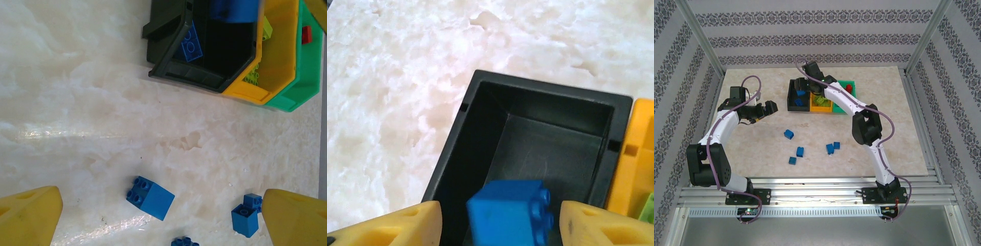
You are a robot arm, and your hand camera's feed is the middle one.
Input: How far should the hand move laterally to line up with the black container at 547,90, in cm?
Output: 3.4 cm right
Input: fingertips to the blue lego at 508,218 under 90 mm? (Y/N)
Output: Y
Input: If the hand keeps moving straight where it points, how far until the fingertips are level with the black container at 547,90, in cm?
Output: 9.3 cm
